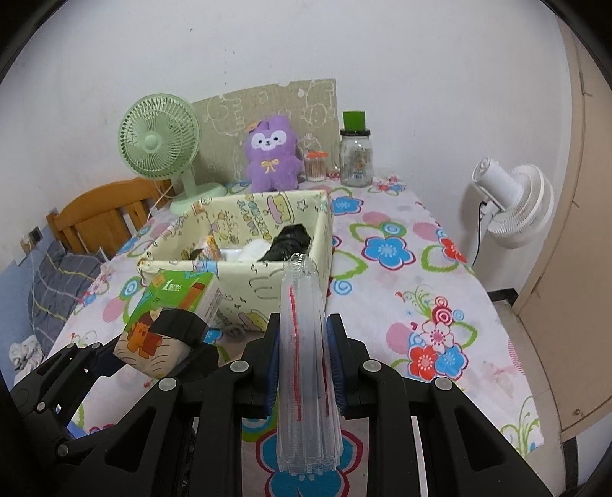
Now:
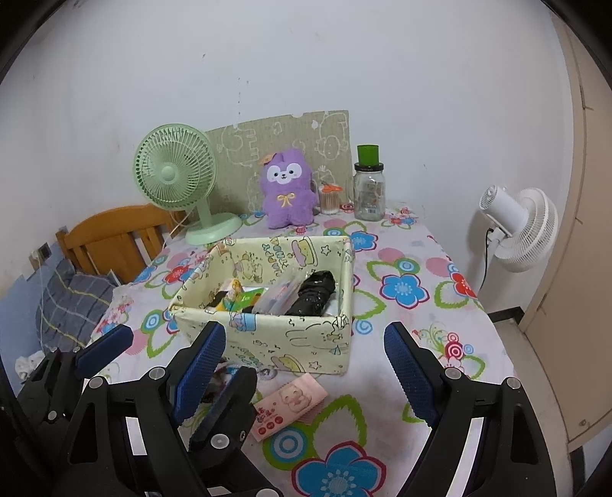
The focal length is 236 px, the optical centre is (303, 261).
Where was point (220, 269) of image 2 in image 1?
[195, 229]
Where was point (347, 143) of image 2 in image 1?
[334, 111]
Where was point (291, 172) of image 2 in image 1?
[275, 139]
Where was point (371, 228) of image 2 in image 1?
[357, 193]
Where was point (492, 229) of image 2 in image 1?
[485, 203]
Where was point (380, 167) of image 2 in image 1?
[366, 132]
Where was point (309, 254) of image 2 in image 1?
[285, 210]
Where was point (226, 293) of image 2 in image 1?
[201, 251]
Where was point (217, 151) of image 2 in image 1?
[203, 122]
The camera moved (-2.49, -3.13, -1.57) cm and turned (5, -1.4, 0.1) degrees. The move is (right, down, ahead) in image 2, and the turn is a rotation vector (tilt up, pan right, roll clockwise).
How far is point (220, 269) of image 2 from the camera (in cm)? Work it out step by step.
Same point in image 1: (195, 229)
Lens distortion: too large to triangulate
Depth by eye ~ 34.0 cm
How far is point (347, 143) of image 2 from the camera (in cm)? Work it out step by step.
Same point in image 1: (334, 111)
Lens distortion: too large to triangulate
Depth by eye ~ 60.5 cm
